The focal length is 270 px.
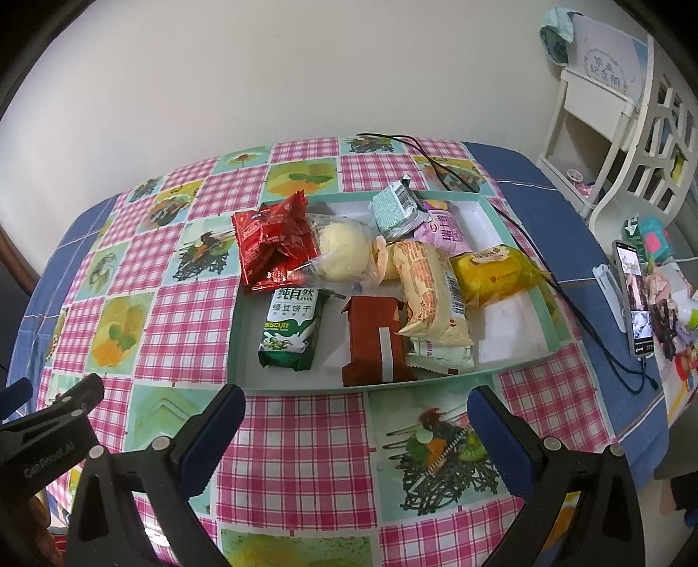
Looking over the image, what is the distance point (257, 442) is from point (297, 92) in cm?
54.5

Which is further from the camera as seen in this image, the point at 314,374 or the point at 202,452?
the point at 314,374

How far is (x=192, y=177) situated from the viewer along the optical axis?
1.321 ft

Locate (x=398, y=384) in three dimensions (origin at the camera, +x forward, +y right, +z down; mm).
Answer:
(182, 32, 54)

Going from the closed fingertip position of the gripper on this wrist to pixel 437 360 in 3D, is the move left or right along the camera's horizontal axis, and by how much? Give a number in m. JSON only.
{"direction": "right", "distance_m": 0.065}

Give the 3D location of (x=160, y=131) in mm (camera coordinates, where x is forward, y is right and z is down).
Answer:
(369, -417, -378)

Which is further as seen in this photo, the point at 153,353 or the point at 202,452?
the point at 153,353

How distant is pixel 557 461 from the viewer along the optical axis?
5.1cm

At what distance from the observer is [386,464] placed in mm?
173

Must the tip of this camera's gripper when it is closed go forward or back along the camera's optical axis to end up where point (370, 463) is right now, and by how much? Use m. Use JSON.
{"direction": "forward", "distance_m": 0.044}

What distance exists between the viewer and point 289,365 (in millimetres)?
213

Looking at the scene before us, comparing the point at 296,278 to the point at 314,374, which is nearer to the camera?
the point at 314,374

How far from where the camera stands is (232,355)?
0.662ft

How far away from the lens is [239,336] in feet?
0.730

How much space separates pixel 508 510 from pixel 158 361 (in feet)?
1.154

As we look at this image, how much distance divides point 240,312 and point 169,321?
0.349ft

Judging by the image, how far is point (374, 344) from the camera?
204 millimetres

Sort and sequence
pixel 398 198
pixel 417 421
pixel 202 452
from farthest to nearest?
pixel 398 198, pixel 417 421, pixel 202 452

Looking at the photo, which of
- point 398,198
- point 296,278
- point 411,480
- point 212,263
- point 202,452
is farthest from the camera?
point 212,263

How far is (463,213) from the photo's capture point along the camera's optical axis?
322 millimetres

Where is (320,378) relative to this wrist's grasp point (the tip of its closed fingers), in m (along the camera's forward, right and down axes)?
(0.085, -0.029, 0.022)

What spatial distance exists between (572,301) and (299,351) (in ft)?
1.048

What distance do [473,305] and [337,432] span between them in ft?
0.521

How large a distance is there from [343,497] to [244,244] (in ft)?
0.730

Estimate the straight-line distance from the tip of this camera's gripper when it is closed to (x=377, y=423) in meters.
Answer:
0.085

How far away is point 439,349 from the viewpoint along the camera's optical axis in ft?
0.667

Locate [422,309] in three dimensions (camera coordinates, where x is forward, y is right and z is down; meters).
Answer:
(0.187, 0.049, 0.001)
